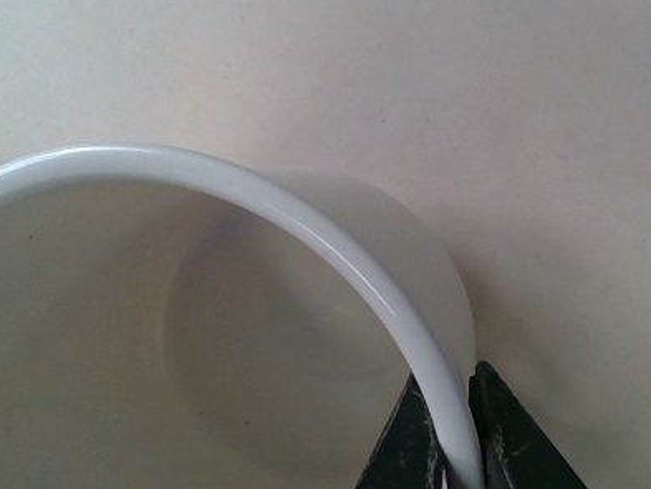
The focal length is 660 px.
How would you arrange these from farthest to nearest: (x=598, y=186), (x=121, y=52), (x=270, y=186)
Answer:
(x=121, y=52) → (x=598, y=186) → (x=270, y=186)

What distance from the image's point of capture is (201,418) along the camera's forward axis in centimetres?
17.8

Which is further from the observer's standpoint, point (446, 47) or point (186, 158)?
point (446, 47)

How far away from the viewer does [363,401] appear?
181 millimetres

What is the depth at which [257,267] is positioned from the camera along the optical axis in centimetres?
18.4

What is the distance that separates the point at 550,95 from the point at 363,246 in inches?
4.48

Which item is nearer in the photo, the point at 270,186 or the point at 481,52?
the point at 270,186

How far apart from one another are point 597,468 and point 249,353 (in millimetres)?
99

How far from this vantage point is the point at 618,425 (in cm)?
16.9

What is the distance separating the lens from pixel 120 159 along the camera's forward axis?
8.1 cm

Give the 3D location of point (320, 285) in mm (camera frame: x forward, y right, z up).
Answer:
(182, -1, -11)

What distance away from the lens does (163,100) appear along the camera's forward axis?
7.50 inches

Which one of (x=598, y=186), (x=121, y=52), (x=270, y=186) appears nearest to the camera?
(x=270, y=186)

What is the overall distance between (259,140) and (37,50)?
7.0cm

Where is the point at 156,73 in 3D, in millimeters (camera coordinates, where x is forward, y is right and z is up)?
(191, -47, 48)

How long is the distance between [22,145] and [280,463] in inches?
4.60

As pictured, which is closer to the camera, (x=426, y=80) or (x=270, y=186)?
(x=270, y=186)

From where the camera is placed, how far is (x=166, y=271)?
0.579ft

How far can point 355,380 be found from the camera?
18.2 centimetres

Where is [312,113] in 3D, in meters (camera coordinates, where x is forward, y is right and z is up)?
(0.182, -0.003, 0.036)

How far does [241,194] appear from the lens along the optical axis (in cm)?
7.9

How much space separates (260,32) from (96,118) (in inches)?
2.09
